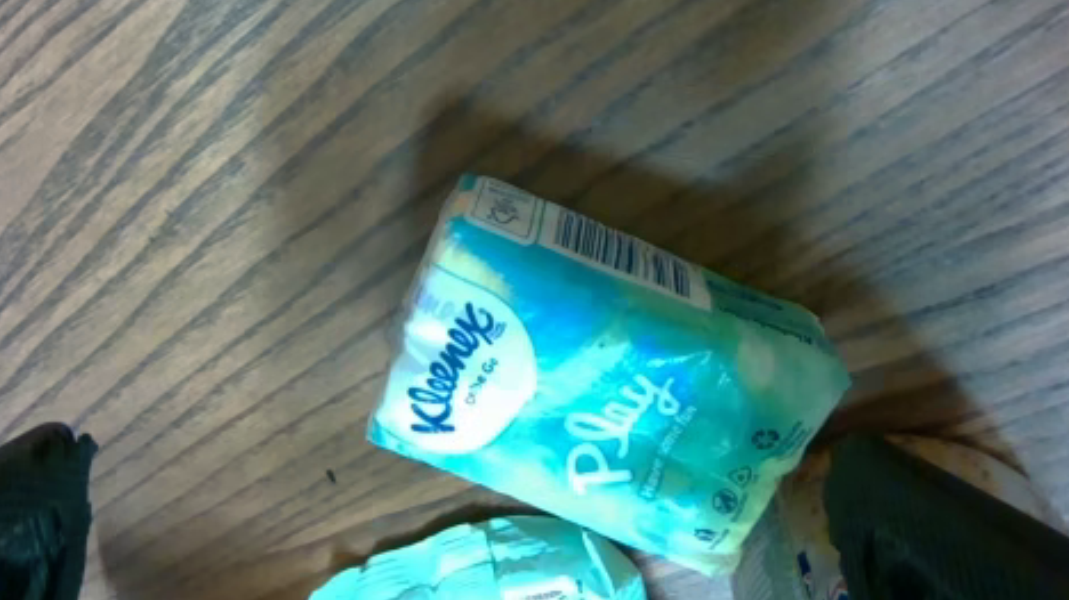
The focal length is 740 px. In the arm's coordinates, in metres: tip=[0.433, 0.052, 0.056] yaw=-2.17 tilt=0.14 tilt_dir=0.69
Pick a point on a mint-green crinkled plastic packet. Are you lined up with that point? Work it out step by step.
Mint-green crinkled plastic packet: at (611, 384)
Going straight down, the gripper lands at: (502, 323)
Gap right in the image: about 0.019 m
Gap up in the image: about -0.010 m
Image right, in the arm's axes = (cos(yaw), sin(yaw)) = (cos(-2.17), sin(-2.17)) = (-0.564, -0.826)
Image up, in the arm's axes = (-sin(yaw), cos(yaw)) = (0.826, -0.564)
Move = gap right * image right + gap up * image up = 0.019 * (-0.564, -0.826) + (-0.010) * (0.826, -0.564) = (-0.019, -0.010) m
Target = tip + move = (0.433, 0.052) + (-0.019, -0.010) = (0.414, 0.042) m
Length of the move = sqrt((-0.019)^2 + (-0.010)^2) = 0.021 m
Lined up (within 0.02 m)? 0.021 >= 0.02, so no
